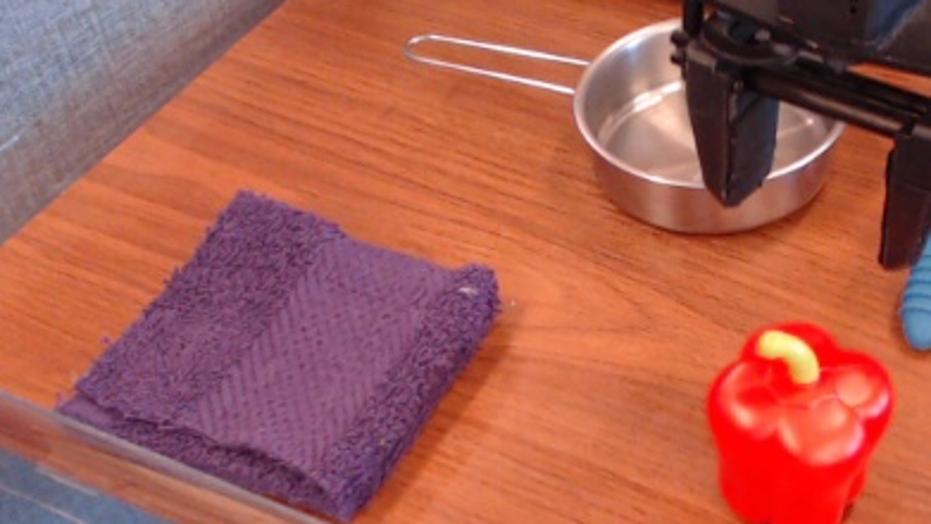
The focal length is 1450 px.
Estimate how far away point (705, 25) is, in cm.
39.4
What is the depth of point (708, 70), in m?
0.391
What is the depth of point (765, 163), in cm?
43.0
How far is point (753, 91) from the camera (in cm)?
40.5
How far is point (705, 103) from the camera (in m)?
0.399
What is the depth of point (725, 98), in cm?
39.3
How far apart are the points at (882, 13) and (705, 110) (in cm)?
6.3
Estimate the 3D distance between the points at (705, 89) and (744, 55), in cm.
1.4
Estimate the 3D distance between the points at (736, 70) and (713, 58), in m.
0.008
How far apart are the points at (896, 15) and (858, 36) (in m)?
0.015
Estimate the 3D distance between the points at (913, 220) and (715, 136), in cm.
6.2
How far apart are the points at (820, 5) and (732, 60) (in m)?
0.038
